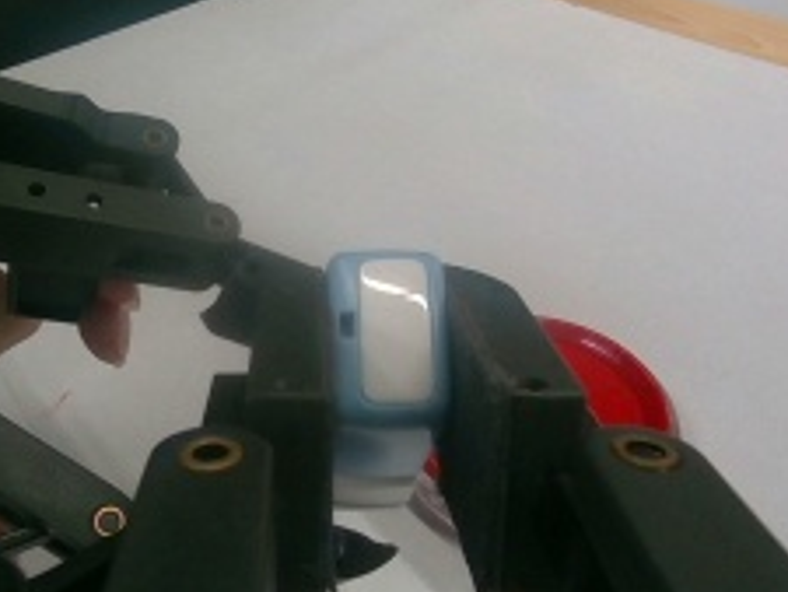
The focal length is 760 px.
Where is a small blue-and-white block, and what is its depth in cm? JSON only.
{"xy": [386, 331], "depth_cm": 9.3}
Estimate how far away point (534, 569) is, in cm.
7.8
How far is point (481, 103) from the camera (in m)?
0.38
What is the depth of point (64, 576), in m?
0.06
